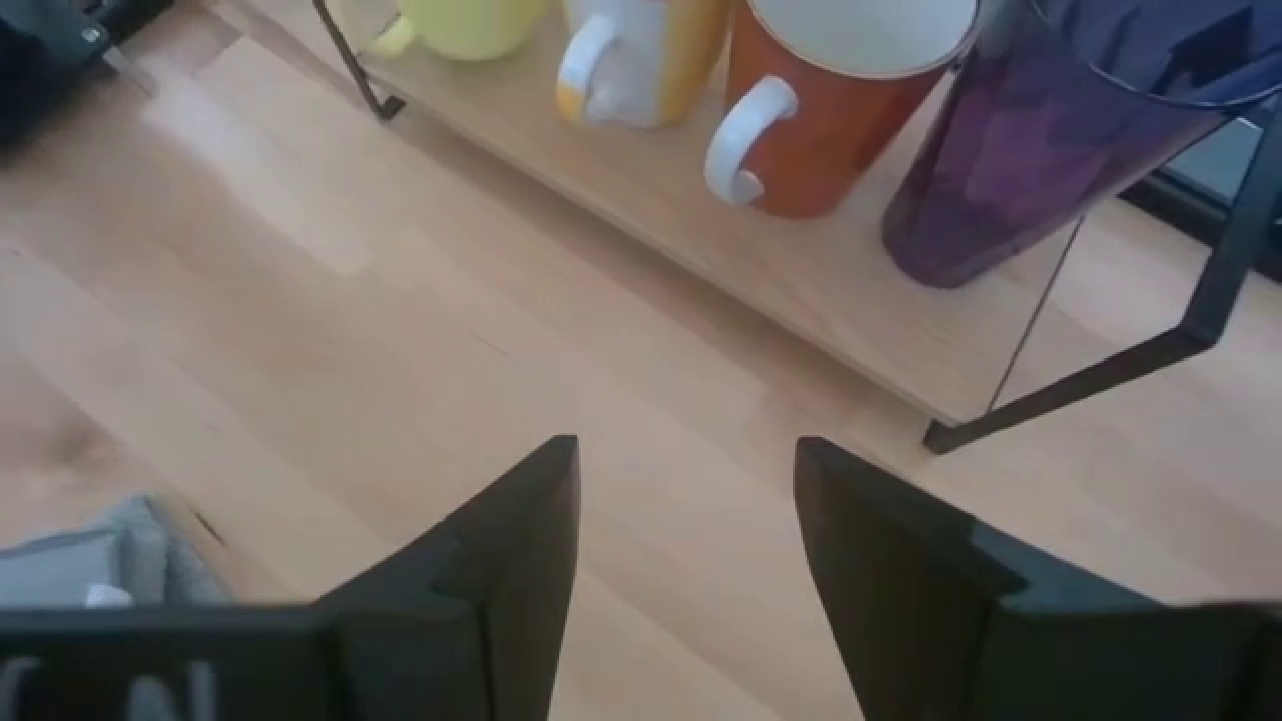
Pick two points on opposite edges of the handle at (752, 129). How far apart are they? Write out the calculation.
Actual size ≈ 5.2 cm
Endpoints: (723, 199), (775, 77)
Apparent size = √((775 − 723)² + (199 − 77)²) = 133 px
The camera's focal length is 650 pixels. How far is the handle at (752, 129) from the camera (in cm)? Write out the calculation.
Distance from the camera = focal length × actual size / apparent size = 650 × 5.2 / 133 = 25.4 cm
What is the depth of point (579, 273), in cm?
38.9
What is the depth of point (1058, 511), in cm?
34.9
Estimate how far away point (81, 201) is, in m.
0.398
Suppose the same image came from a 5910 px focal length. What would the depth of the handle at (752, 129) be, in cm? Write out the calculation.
Distance from the camera = focal length × actual size / apparent size = 5910 × 5.2 / 133 = 231.1 cm
